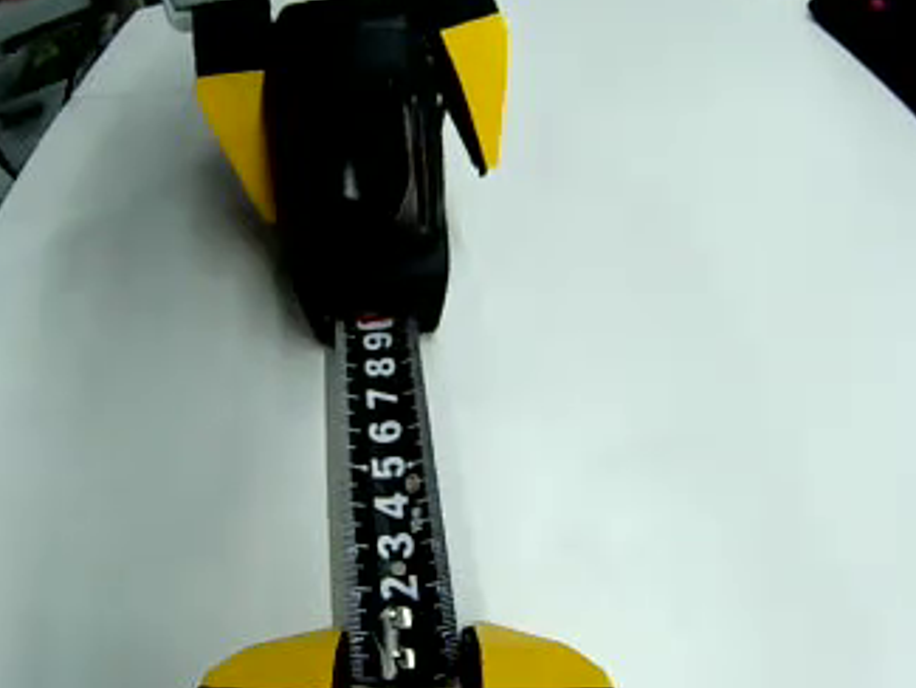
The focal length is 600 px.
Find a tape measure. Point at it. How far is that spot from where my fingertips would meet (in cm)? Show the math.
Where the fingertips would meet: pixel (422, 604), depth ≈ 12.5 cm
Tape measure: pixel (395, 610), depth ≈ 11.6 cm
Ahead = object depth - fingertip depth = 11.6 - 12.5 = -0.9 cm
Right of the fingertips ≈ -0.6 cm
Down from the fingertips ≈ -0.3 cm
Straight-line distance = sqrt(ahead^2 + right^2 + down^2) = sqrt((-0.9)^2 + (-0.6)^2 + (-0.3)^2) = 1.1 cm
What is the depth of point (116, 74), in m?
0.326
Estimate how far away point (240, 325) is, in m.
0.183
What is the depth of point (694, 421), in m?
0.157
